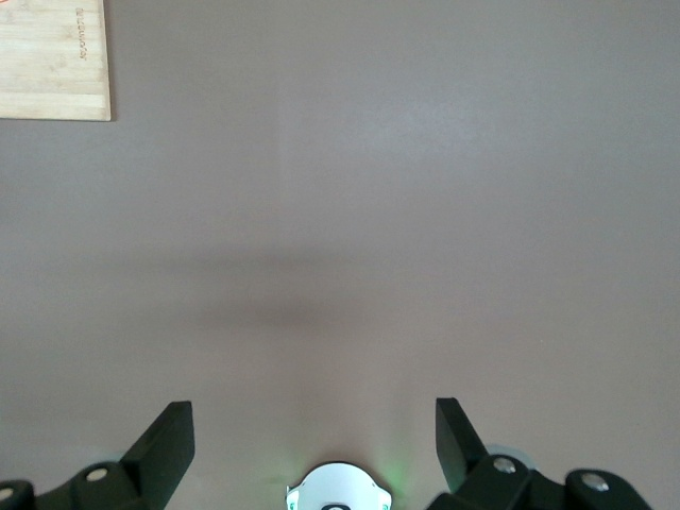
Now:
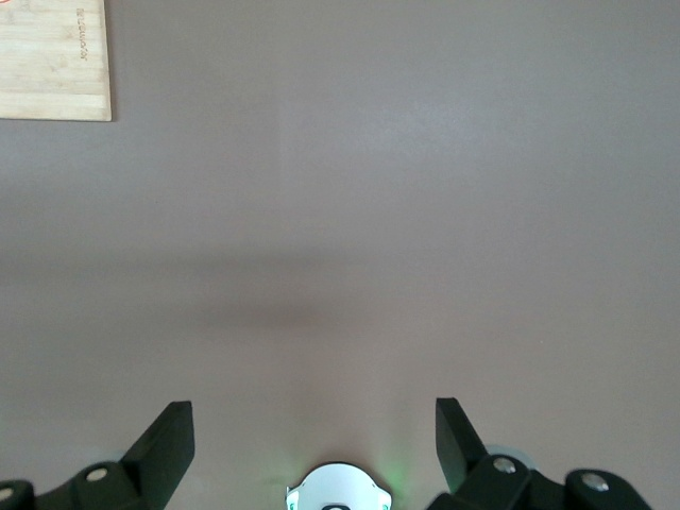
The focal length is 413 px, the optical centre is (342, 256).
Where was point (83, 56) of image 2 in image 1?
[82, 56]
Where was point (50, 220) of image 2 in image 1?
[49, 220]
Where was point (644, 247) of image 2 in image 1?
[644, 246]
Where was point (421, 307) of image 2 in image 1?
[421, 307]
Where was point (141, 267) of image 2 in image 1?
[141, 267]
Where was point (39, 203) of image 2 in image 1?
[39, 203]
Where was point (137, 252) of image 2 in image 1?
[137, 252]
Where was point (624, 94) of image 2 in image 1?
[624, 93]
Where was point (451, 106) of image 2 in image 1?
[450, 106]
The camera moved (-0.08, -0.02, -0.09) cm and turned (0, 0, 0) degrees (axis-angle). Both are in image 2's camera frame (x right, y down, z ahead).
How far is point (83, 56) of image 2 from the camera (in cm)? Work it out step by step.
Same point in image 1: (82, 56)
Lens distortion: small
With the camera's turn undone = (82, 56) rotated by (0, 0, 0) degrees = (82, 56)
Shift in x = 82 - 83 = -1 px, too small to triangulate
Depth ≈ 60.4 cm
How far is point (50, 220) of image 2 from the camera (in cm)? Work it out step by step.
Same point in image 1: (49, 220)
Lens distortion: small
With the camera's turn undone = (49, 220) rotated by (0, 0, 0) degrees = (49, 220)
Shift in x = 49 - 50 = -1 px, too small to triangulate
Depth ≈ 66.3 cm
